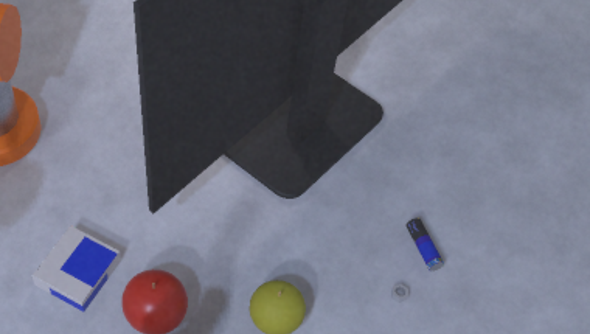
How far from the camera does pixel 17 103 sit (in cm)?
125.8

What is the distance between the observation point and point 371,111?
1.336 m

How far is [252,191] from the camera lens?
1249 millimetres

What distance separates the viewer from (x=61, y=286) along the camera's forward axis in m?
1.108

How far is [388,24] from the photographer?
1454 millimetres

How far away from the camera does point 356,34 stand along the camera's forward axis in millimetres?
1291

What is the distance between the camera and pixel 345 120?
4.338 feet

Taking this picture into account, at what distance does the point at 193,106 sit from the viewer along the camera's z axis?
1023 millimetres

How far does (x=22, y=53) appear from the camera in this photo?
1.357 metres
